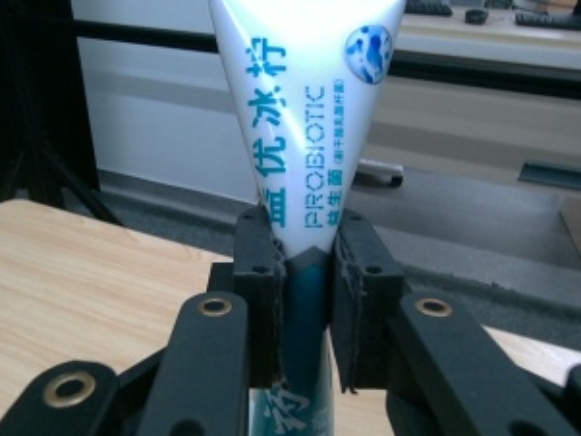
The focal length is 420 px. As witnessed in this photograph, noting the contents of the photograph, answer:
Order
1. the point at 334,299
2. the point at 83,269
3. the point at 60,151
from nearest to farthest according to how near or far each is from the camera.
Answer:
the point at 334,299 < the point at 83,269 < the point at 60,151

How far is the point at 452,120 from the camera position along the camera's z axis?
1257 mm

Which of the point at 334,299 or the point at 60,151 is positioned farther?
the point at 60,151

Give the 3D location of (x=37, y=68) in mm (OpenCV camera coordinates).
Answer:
(-838, -497, 1322)

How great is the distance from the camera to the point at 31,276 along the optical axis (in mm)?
424

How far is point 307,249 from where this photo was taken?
90 millimetres

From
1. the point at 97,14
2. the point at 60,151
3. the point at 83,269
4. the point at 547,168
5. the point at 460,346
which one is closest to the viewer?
the point at 460,346

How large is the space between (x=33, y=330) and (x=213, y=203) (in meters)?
1.314

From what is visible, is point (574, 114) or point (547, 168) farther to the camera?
point (547, 168)

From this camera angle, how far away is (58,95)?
1.427m

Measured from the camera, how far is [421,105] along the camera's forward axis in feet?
4.131

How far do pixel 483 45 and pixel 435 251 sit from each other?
28.74 inches

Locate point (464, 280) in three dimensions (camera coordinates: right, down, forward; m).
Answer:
(0.573, 0.208, 1.433)

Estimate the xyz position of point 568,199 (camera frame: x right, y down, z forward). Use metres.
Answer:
(1.111, -0.074, 1.752)

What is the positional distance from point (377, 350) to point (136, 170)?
178.4cm

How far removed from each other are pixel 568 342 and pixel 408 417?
144.0 cm

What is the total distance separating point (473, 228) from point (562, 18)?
763 mm

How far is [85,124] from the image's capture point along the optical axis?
5.146 ft

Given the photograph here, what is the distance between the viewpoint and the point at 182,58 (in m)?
1.388

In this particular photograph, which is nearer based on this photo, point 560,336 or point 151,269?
point 151,269

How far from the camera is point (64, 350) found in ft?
1.158

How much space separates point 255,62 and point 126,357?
0.340 m

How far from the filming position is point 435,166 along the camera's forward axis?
1345 millimetres
